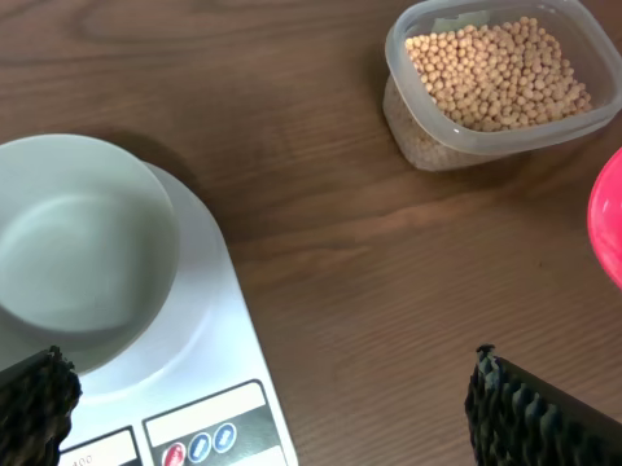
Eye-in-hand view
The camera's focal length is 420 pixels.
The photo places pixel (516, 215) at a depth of 337 millimeters.
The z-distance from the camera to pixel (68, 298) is 216 millimeters.
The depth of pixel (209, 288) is 238 millimeters.
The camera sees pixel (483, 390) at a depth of 97 millimeters.
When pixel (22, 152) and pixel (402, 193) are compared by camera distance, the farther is pixel (402, 193).
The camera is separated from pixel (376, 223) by 310 millimeters.
